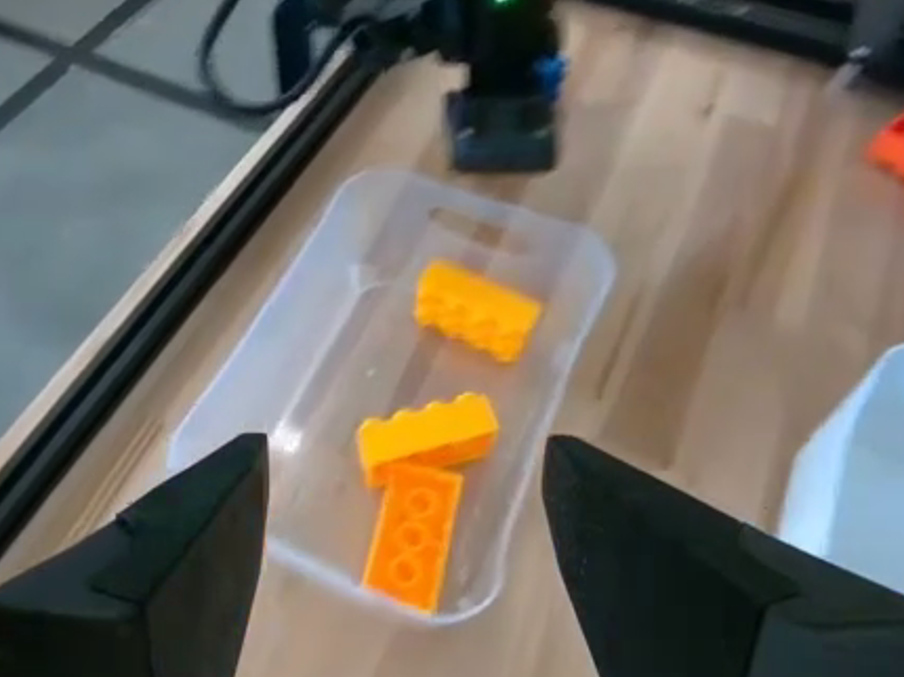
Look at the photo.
Fingertips: closer than 0.48 metres to the orange-red block near (415, 530)? Return JSON. Answer: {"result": true}
